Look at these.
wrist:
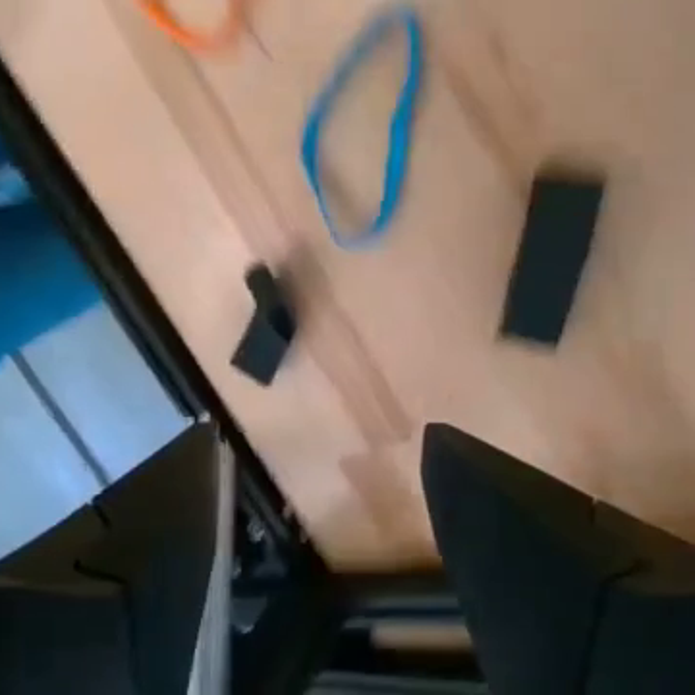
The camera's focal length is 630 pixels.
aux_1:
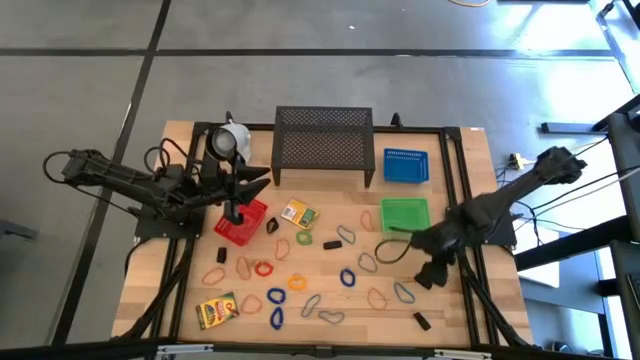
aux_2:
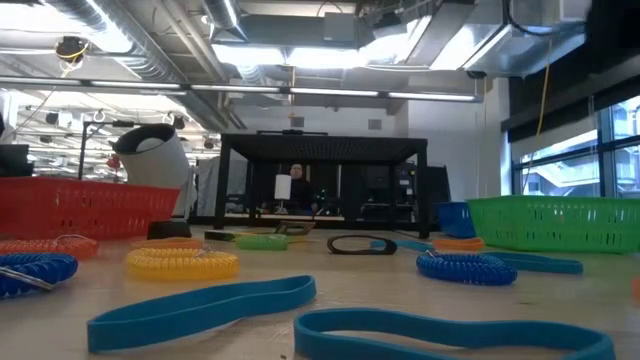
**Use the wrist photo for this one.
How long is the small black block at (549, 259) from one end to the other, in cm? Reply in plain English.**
Somewhere around 5.5 centimetres.

